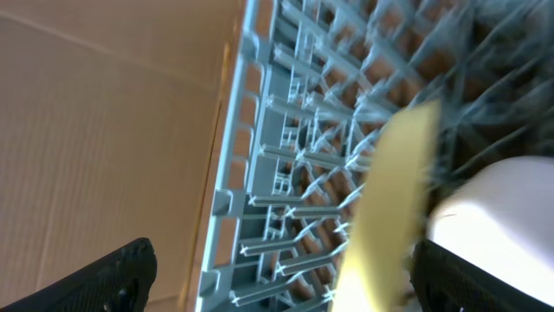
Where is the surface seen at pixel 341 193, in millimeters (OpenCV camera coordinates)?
(71, 42, 320)

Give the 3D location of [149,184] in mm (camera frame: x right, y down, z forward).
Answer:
(-207, 44, 447)

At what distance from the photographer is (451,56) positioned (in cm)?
25.6

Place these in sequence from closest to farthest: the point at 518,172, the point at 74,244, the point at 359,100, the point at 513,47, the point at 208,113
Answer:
the point at 518,172 < the point at 513,47 < the point at 359,100 < the point at 74,244 < the point at 208,113

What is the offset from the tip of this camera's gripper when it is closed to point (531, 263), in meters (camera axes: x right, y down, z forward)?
(0.117, 0.016, 0.033)

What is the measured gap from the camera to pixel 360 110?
1.015 feet

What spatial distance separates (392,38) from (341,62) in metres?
0.058

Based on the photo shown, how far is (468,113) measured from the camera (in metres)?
0.241

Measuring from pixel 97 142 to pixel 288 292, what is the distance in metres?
0.327

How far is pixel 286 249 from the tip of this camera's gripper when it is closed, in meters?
0.263

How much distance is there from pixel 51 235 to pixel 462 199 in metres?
0.457

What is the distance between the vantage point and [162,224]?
1.544 ft

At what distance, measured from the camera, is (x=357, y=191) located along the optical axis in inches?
11.71

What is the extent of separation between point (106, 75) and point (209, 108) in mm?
169

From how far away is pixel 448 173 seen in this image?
0.802 feet

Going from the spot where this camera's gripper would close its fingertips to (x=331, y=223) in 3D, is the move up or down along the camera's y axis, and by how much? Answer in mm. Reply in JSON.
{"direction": "down", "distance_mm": 42}

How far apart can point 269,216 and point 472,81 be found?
10.40 inches

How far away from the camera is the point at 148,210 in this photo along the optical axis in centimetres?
45.1

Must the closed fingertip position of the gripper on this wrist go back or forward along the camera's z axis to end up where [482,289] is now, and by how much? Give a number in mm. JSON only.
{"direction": "back", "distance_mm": 34}

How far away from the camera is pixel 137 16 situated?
0.406 meters

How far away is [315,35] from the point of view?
13.62 inches

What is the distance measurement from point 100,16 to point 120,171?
213 mm

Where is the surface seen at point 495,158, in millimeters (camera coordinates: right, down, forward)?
(176, 1, 226)

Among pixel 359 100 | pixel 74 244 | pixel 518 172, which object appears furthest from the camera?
pixel 74 244

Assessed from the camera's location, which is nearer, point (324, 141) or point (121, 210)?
point (324, 141)

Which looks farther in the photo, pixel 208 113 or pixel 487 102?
pixel 208 113

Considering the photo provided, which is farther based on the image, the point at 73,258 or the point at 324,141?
the point at 73,258
